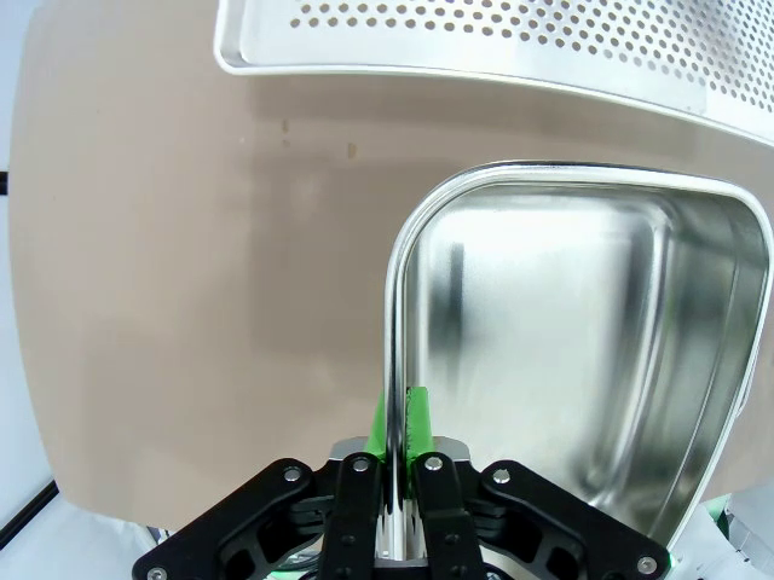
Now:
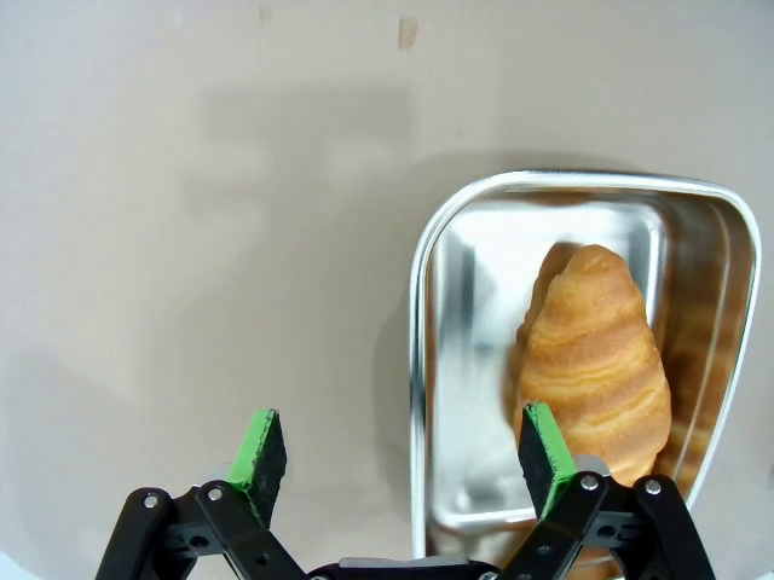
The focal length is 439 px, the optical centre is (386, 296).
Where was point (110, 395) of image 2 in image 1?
[204, 344]
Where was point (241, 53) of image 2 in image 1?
[276, 168]
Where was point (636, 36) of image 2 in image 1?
[463, 136]
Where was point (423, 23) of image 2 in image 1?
[356, 150]
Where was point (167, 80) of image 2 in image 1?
[241, 180]
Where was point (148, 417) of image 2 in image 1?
[226, 355]
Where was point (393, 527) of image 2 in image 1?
[366, 416]
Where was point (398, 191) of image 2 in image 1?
[350, 227]
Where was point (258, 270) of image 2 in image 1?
[289, 268]
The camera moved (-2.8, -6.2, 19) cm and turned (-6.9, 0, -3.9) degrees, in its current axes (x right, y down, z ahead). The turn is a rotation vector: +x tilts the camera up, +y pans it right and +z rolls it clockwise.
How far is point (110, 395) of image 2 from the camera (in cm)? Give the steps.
Same point in image 1: (204, 344)
Lens distortion: too large to triangulate
Depth by eye ≈ 18.5 cm
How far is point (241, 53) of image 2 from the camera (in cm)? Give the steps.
Same point in image 1: (276, 168)
Lens distortion: too large to triangulate
Depth by eye ≈ 13.9 cm
